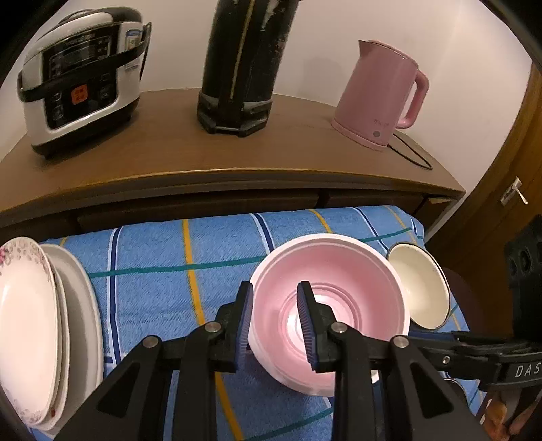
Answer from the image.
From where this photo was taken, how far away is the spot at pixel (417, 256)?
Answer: The spot at pixel (417, 256) has a depth from the camera of 20.6 centimeters.
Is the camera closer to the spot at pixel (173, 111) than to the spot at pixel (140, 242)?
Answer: No
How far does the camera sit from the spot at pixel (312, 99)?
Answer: The spot at pixel (312, 99) sits 54.6 centimeters from the camera.
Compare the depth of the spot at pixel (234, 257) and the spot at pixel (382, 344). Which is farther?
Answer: Given the spot at pixel (234, 257) and the spot at pixel (382, 344), the farther one from the lens is the spot at pixel (234, 257).
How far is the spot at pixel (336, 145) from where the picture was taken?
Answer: The z-distance from the camera to the spot at pixel (336, 145) is 32.8 centimeters.
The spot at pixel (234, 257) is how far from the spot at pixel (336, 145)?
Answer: Going straight from the spot at pixel (336, 145) to the spot at pixel (234, 257) covers 26.5 centimeters.
